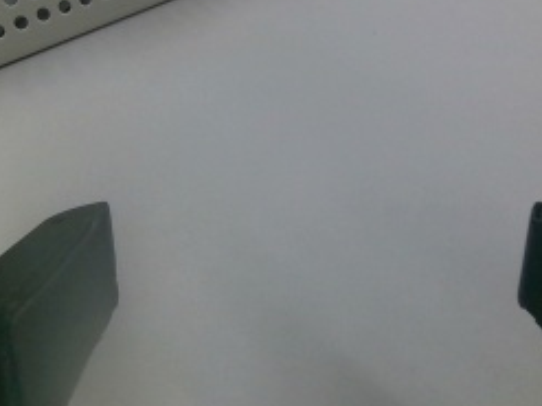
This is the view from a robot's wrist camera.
Q1. In terms of distance to the camera, which is greater: pixel (260, 1) or pixel (176, 119)?
A1. Pixel (260, 1) is the farther one.

Q2. Would you say the white worktop @ (339, 128) lies more than 10 centimetres from where the camera is? Yes or no?
A2. Yes.

Q3. What is the distance between the white worktop @ (339, 128) and pixel (260, 1), measured point to point?
A3. Close to 16 centimetres.

